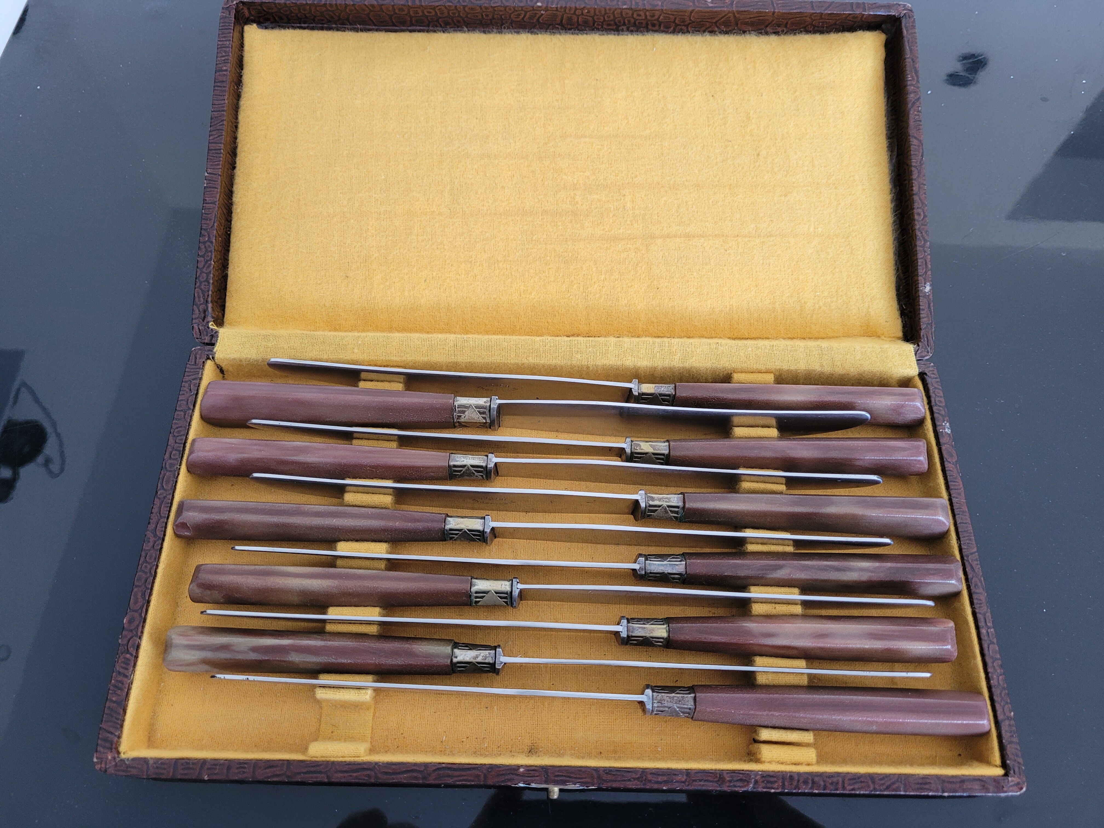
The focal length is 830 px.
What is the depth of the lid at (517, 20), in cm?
32.4
